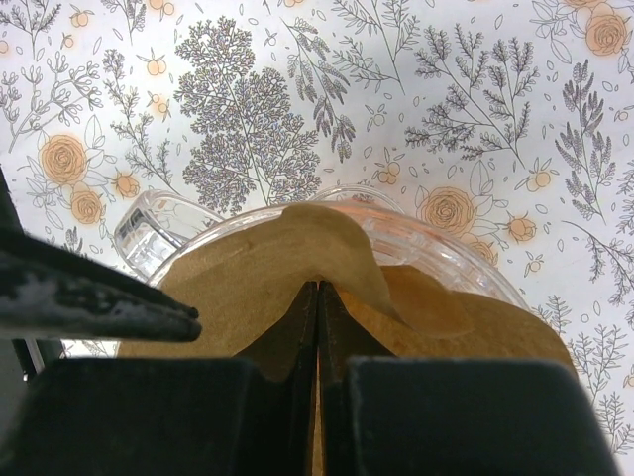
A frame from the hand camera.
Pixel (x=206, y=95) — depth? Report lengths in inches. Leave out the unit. 11.5
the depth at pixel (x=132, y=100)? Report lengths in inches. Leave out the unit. 11.7
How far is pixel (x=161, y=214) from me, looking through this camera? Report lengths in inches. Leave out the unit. 12.0
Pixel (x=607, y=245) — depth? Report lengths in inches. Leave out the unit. 11.1
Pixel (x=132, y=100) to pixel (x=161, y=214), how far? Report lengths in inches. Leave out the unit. 3.6
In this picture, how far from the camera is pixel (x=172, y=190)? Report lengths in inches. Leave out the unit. 11.9
